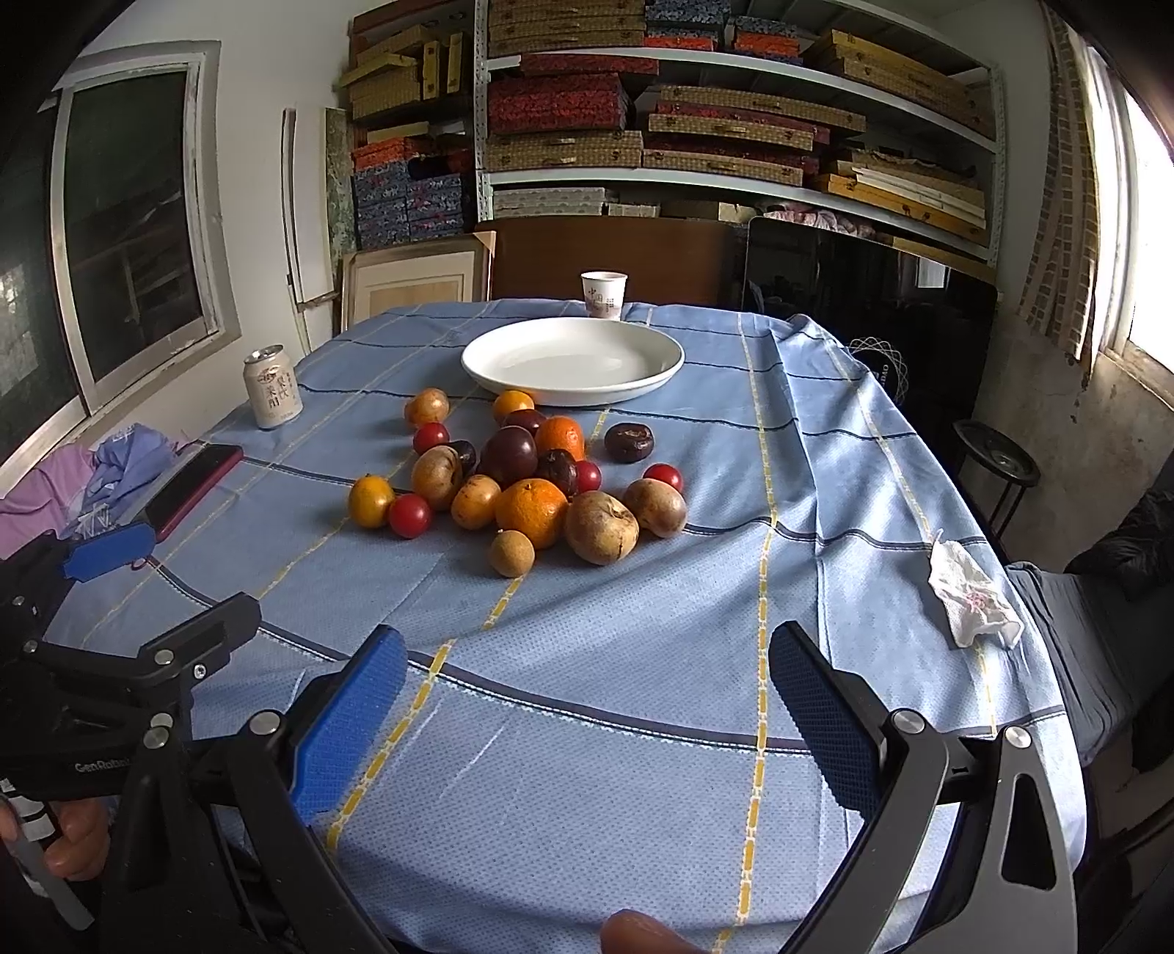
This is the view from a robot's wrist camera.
(1) The tan round fruit near (x=601, y=531) — how wide is it in reality?
Solution: about 4.7cm
(2) If you measured straight from the blemished yellow fruit near (x=368, y=498) to the white oval dish near (x=569, y=362) with a ruler, what would you get?
Solution: about 33.4cm
(3) How far is the can near (x=271, y=382) from the tan round fruit near (x=601, y=531)?
Solution: about 43.3cm
